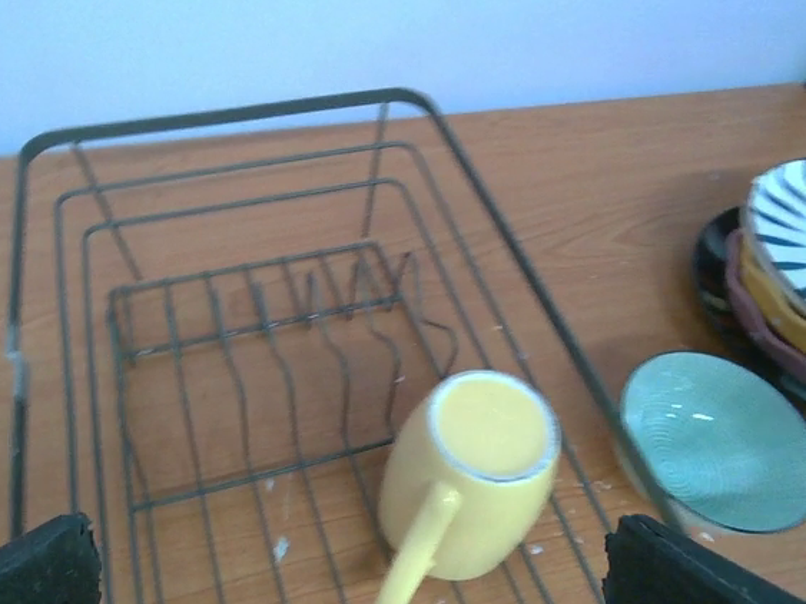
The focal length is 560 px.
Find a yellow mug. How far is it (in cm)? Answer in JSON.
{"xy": [470, 480], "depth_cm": 22.7}
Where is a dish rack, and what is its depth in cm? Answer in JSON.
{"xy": [221, 118], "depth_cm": 34.0}
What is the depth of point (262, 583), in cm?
31.0
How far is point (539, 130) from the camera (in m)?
0.559
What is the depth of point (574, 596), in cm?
31.7
